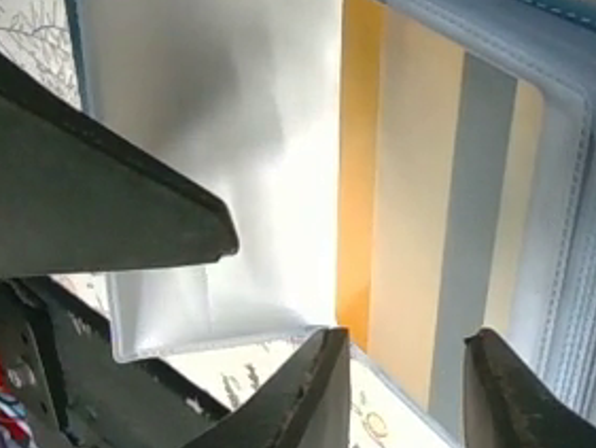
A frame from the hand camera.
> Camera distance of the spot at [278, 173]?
Approx. 8.2 in.
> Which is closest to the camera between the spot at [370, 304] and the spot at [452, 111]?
The spot at [452, 111].
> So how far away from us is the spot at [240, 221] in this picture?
Approx. 8.6 in.
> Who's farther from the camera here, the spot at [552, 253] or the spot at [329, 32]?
The spot at [329, 32].
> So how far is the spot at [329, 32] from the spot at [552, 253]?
Approx. 2.5 in.
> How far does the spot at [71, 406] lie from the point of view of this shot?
Approx. 17.1 in.
